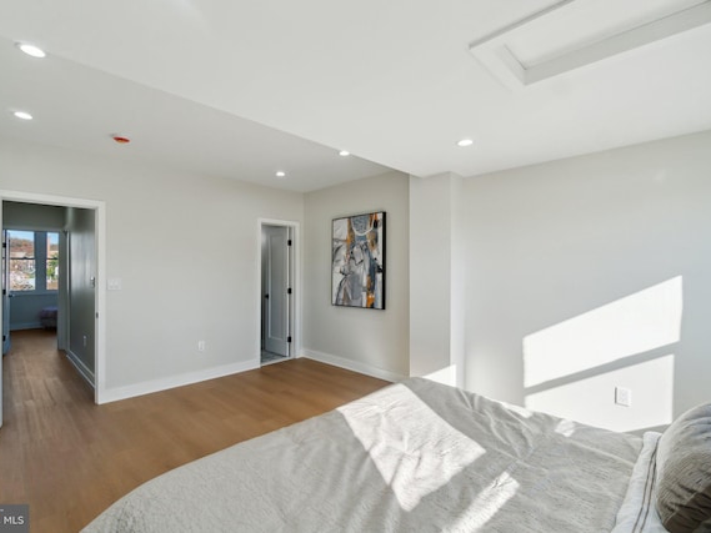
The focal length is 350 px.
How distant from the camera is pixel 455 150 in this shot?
2.91 meters

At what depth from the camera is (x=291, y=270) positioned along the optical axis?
5.33 m

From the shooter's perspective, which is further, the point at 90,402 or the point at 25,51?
the point at 90,402

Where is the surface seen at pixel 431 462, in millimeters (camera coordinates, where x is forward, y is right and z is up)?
(1390, 294, -763)

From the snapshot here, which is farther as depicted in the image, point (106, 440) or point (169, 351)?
point (169, 351)

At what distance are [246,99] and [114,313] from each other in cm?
286

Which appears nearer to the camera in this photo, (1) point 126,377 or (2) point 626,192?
(2) point 626,192

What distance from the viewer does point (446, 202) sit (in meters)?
3.55

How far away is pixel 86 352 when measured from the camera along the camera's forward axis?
427cm

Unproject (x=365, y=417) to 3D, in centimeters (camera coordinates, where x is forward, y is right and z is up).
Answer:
(177, 5, -76)

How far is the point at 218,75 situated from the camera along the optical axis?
67.8 inches

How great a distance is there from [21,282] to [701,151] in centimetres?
1115

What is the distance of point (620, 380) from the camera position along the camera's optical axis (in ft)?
9.28

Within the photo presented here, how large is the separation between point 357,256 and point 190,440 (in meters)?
2.70

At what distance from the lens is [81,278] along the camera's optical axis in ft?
14.8

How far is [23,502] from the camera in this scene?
199cm

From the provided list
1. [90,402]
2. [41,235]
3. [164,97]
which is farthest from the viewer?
[41,235]

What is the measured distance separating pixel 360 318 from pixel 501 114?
3.00 meters

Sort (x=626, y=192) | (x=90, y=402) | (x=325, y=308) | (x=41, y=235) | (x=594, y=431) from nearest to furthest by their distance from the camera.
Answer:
(x=594, y=431) < (x=626, y=192) < (x=90, y=402) < (x=325, y=308) < (x=41, y=235)

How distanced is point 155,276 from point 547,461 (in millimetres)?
3904

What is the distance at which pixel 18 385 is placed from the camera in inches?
155

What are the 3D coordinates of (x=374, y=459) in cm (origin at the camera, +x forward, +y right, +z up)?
(139, 7, -76)

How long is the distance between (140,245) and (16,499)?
2.39 m
